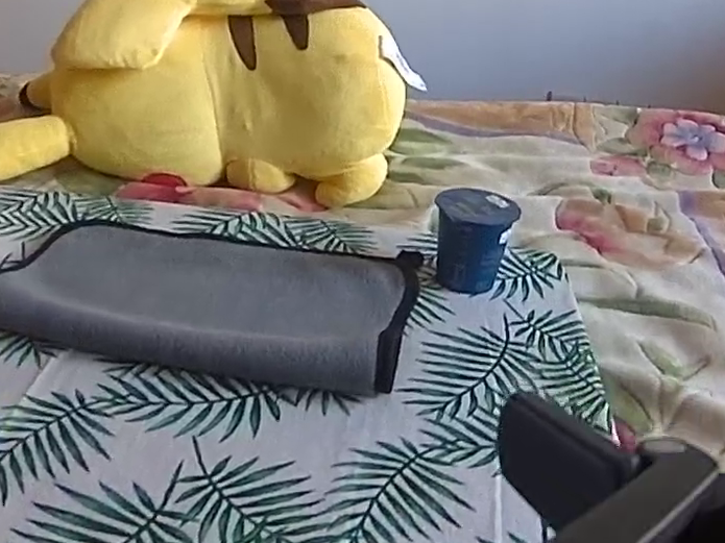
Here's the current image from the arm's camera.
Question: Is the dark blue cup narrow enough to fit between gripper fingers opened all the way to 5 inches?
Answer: yes

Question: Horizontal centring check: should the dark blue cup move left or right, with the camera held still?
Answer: left

